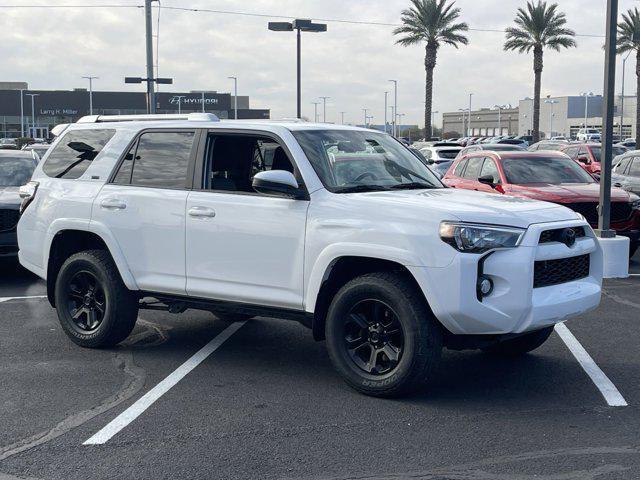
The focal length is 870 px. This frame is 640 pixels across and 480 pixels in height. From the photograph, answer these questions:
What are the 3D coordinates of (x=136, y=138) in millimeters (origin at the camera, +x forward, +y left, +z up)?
(7121, 1508, 834)

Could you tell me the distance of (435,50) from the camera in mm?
46438

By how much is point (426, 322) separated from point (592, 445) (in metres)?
1.23

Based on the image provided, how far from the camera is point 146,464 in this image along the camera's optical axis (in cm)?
462

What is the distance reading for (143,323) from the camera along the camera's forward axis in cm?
845

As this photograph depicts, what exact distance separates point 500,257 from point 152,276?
110 inches

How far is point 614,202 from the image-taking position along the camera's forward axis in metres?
12.2

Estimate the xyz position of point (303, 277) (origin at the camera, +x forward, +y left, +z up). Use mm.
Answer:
(5961, 113, -258)

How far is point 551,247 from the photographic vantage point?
18.4 ft

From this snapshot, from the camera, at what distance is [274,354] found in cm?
713

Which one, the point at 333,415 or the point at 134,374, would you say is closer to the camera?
the point at 333,415

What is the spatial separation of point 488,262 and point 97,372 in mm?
3086

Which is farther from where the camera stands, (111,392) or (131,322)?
(131,322)

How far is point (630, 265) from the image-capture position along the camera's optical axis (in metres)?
12.4

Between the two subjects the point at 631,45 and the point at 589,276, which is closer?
the point at 589,276

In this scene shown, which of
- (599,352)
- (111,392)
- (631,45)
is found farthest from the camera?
(631,45)

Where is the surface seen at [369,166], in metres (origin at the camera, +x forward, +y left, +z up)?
(6.48, -0.37, 0.55)

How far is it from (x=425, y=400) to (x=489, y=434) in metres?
0.74

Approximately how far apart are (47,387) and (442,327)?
2.81 metres

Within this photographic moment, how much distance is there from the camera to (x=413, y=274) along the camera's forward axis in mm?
5465

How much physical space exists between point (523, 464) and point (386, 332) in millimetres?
1413

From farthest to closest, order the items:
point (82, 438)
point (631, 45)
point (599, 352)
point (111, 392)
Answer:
1. point (631, 45)
2. point (599, 352)
3. point (111, 392)
4. point (82, 438)

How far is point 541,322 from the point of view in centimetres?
550
